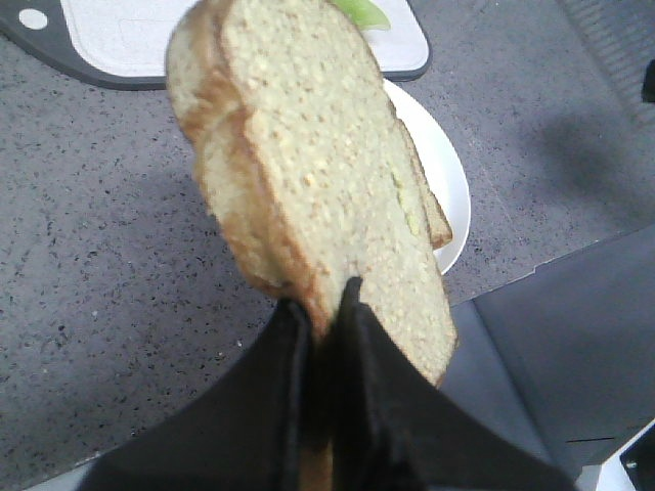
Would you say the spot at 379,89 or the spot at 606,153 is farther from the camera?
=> The spot at 606,153
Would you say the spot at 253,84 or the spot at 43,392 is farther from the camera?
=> The spot at 43,392
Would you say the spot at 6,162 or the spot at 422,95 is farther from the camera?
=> The spot at 422,95
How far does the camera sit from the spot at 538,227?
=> 44.0cm
